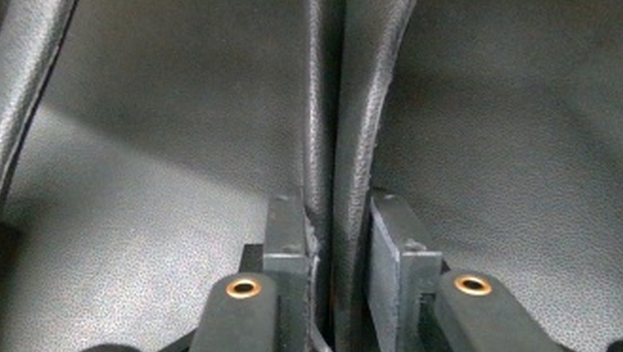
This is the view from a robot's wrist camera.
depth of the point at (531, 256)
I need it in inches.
Estimated at 4.4 inches.
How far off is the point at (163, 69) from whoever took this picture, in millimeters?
The point at (163, 69) sits about 139 millimeters away.
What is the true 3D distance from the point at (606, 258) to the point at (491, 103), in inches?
Roughly 2.2 inches in a straight line.
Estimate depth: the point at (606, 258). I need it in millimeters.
The camera is 108 millimeters from the point at (606, 258).
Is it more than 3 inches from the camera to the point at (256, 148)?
Yes
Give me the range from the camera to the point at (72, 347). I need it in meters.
I'd estimate 0.109 meters.
